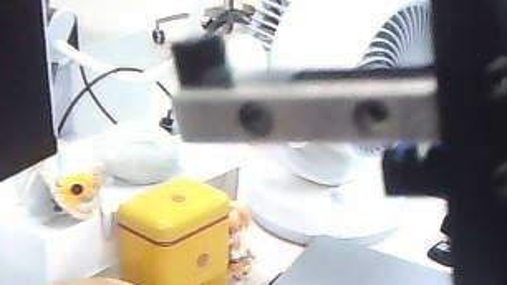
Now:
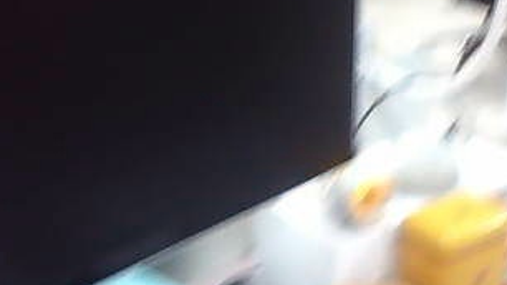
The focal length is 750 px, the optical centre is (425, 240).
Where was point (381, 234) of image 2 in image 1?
[94, 226]
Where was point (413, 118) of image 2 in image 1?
[125, 108]
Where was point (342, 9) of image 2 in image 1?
[20, 4]
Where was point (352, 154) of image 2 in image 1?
[56, 148]
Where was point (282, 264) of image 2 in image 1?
out of view
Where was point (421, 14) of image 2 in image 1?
out of view
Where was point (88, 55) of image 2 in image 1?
out of view
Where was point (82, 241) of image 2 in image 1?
out of view
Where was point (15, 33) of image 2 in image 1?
out of view
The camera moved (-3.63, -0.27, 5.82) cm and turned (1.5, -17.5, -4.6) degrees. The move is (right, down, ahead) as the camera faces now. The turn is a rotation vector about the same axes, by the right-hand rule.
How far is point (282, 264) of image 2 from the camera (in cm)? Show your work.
Same point in image 1: out of view, so can't triangulate
Depth: about 66.9 cm
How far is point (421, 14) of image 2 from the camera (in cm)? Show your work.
Same point in image 1: out of view, so can't triangulate
Depth: about 406.4 cm
